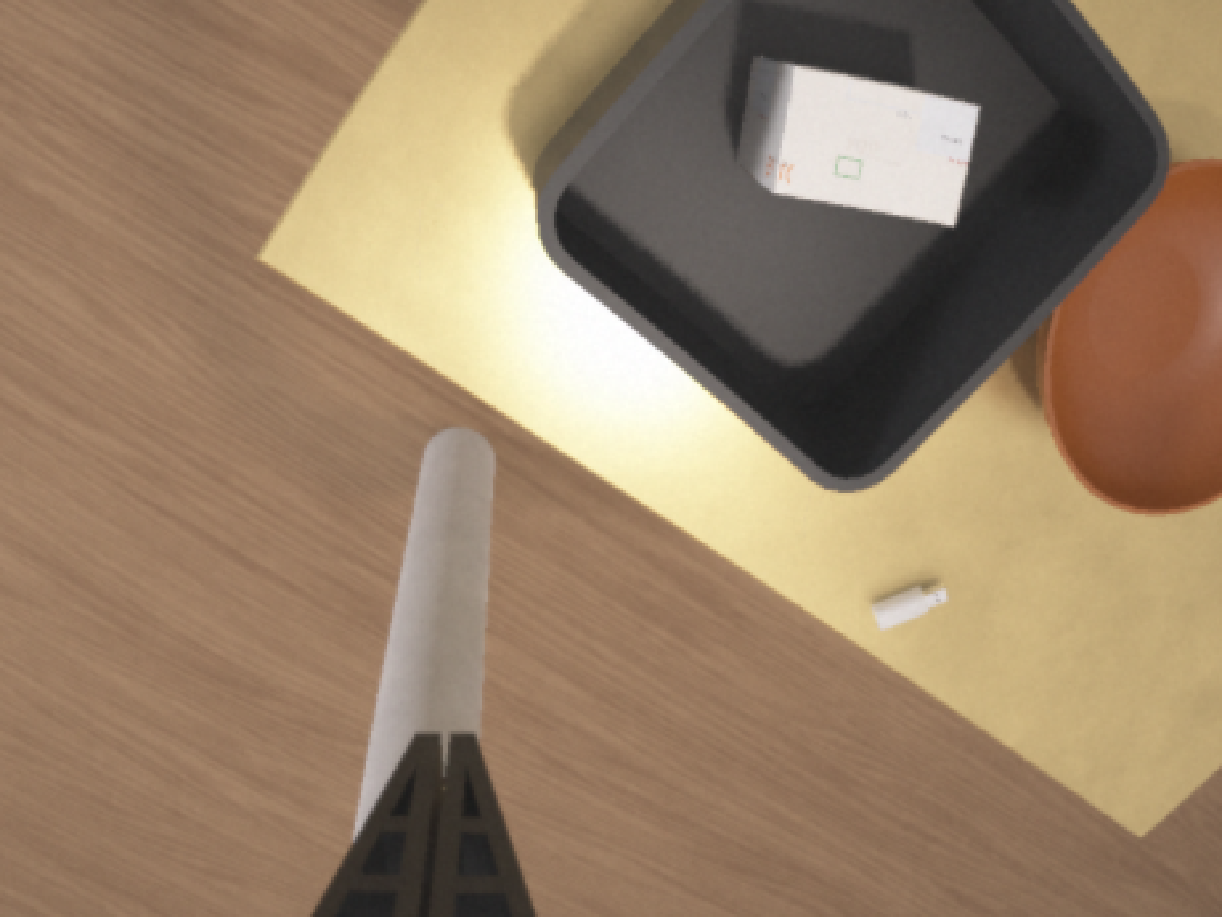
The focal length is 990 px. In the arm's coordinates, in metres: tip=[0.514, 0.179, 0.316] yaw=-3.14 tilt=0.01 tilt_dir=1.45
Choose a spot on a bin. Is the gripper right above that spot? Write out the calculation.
Bin: at (825, 274)
Going straight down, the gripper lands at: (499, 212)
Gap right in the image ≈ 0.144 m
Gap up in the image ≈ -0.024 m
Image right, in the arm's axes = (cos(yaw), sin(yaw)) = (cos(-3.14), sin(-3.14)) = (-1.000, -0.002)
Image up, in the arm's axes = (-sin(yaw), cos(yaw)) = (0.002, -1.000)
Move = gap right × image right + gap up × image up = 0.144 × (-1.000, -0.002) + (-0.024) × (0.002, -1.000) = (-0.144, 0.024) m
New position = tip + move = (0.514, 0.179) + (-0.144, 0.024) = (0.370, 0.203) m
Distance to move = √((-0.144)² + 0.024²) = 0.146 m
Lined up (within 0.02 m)? 0.146 ≥ 0.02, so no
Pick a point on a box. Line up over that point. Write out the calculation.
Box: at (854, 141)
Going straight down, the gripper lands at: (499, 212)
Gap right in the image ≈ 0.129 m
Gap up in the image ≈ 0.044 m
Image right, in the arm's axes = (cos(yaw), sin(yaw)) = (cos(-3.14), sin(-3.14)) = (-1.000, -0.002)
Image up, in the arm's axes = (-sin(yaw), cos(yaw)) = (0.002, -1.000)
Move = gap right × image right + gap up × image up = 0.129 × (-1.000, -0.002) + 0.044 × (0.002, -1.000) = (-0.129, -0.044) m
New position = tip + move = (0.514, 0.179) + (-0.129, -0.044) = (0.385, 0.135) m
Distance to move = √((-0.129)² + (-0.044)²) = 0.136 m
Lined up already (within 0.02 m)? 0.136 ≥ 0.02, so no
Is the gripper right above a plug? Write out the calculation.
Plug: at (907, 605)
Going straight down, the gripper lands at: (499, 212)
Gap right in the image ≈ 0.211 m
Gap up in the image ≈ -0.197 m
Image right, in the arm's axes = (cos(yaw), sin(yaw)) = (cos(-3.14), sin(-3.14)) = (-1.000, -0.002)
Image up, in the arm's axes = (-sin(yaw), cos(yaw)) = (0.002, -1.000)
Move = gap right × image right + gap up × image up = 0.211 × (-1.000, -0.002) + (-0.197) × (0.002, -1.000) = (-0.211, 0.197) m
New position = tip + move = (0.514, 0.179) + (-0.211, 0.197) = (0.303, 0.376) m
Distance to move = √((-0.211)² + 0.197²) = 0.289 m
Lined up (within 0.02 m)? 0.289 ≥ 0.02, so no
